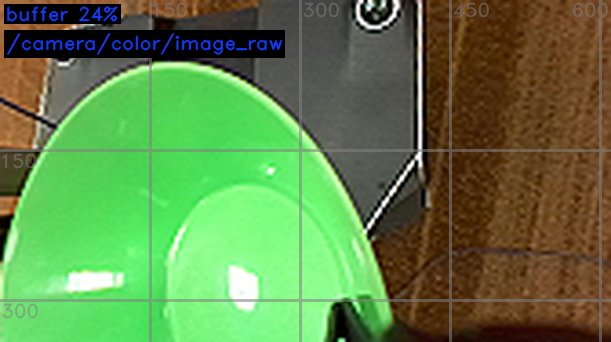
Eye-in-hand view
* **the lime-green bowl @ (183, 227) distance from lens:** 19.2 cm
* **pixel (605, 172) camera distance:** 58.4 cm
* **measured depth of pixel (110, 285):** 17.9 cm
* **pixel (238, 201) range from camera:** 17.9 cm
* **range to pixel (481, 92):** 64.1 cm
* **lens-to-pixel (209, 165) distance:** 18.3 cm
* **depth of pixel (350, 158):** 42.0 cm
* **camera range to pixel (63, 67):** 57.4 cm
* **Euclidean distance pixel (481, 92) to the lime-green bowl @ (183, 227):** 64.0 cm
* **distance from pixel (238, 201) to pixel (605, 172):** 70.1 cm
